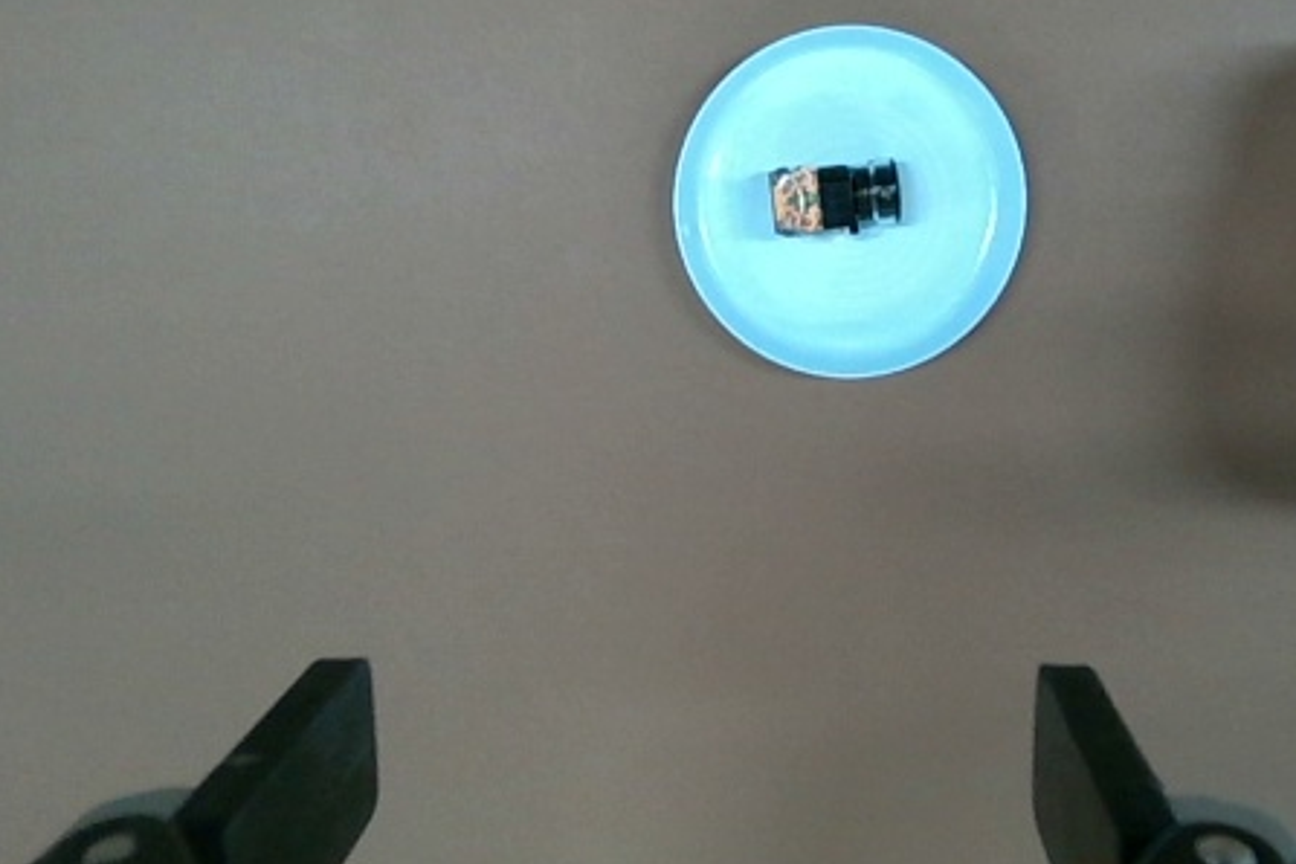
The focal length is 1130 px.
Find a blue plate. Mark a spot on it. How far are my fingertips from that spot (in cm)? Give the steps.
Where the fingertips would meet: at (704, 727), depth ~ 16.4 cm
Blue plate: at (877, 302), depth ~ 61.3 cm
Ahead = object depth - fingertip depth = 61.3 - 16.4 = 44.9 cm
Right of the fingertips ~ 6.6 cm
Down from the fingertips ~ -6.2 cm
Straight-line distance = sqrt(ahead**2 + right**2 + down**2) = sqrt(44.9**2 + 6.6**2 + (-6.2)**2) = 45.8 cm
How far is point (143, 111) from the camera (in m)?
0.608
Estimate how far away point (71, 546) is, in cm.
62.7
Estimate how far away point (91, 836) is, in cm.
10.4
